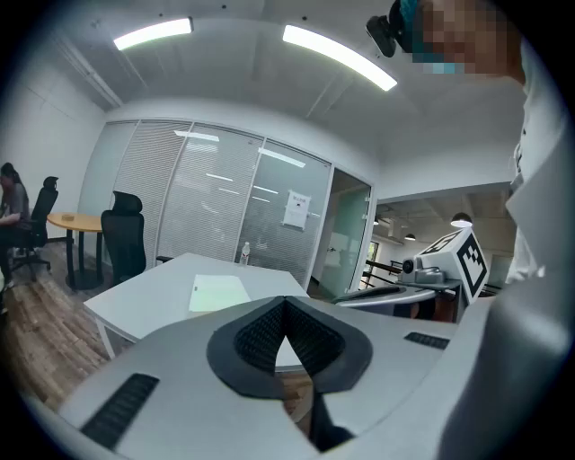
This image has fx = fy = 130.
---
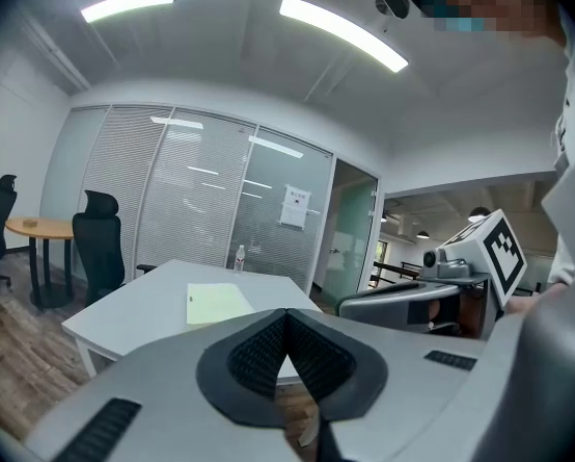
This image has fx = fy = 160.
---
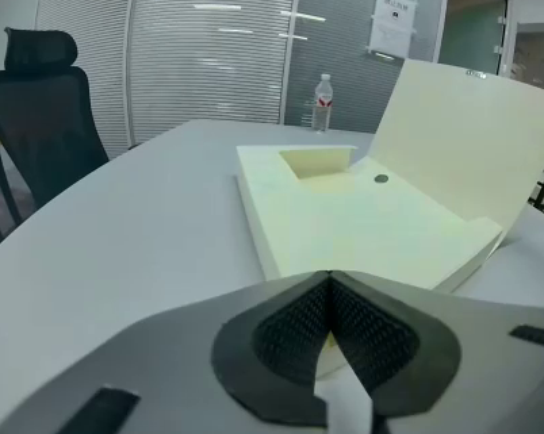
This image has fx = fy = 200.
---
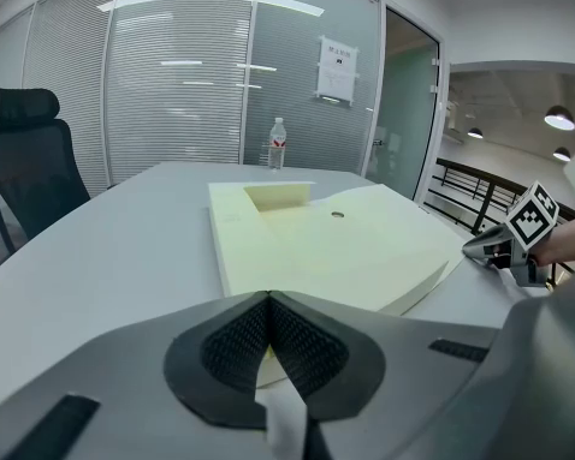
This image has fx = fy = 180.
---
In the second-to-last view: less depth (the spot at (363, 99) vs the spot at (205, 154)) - the spot at (205, 154)
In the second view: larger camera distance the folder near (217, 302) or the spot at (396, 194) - the spot at (396, 194)
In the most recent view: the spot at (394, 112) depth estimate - 1.8 metres
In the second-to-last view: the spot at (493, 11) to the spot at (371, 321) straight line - 2.7 metres
